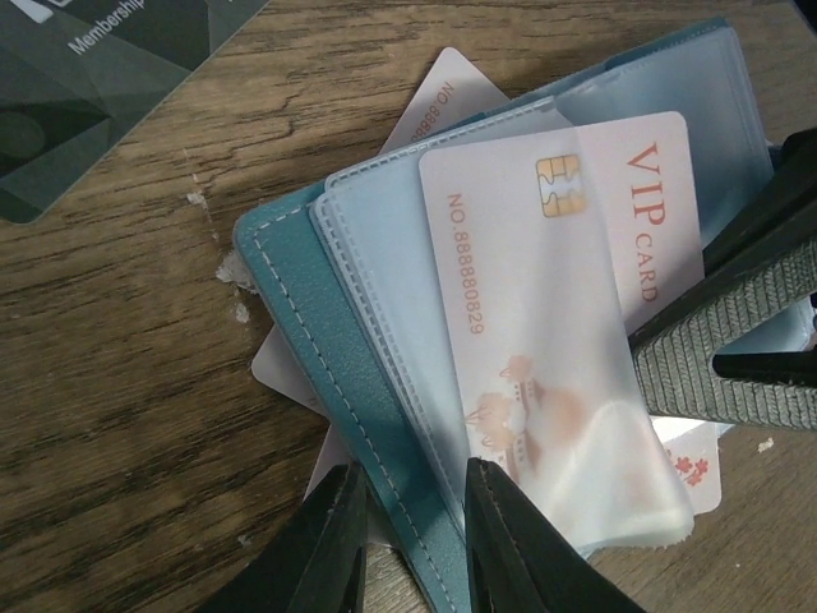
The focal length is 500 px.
**After the wrist spins the camera half a turn around its viewing axis, where would the white VIP card seen at x=517, y=207 be relative to the dark VIP card seen at x=89, y=67: left or right?
A. left
B. right**
A.

**To push the dark VIP card seen at x=89, y=67 closer to the white VIP card seen at x=517, y=207, which way in the camera image should the gripper shove it, right or left?
A. left
B. right**
B.

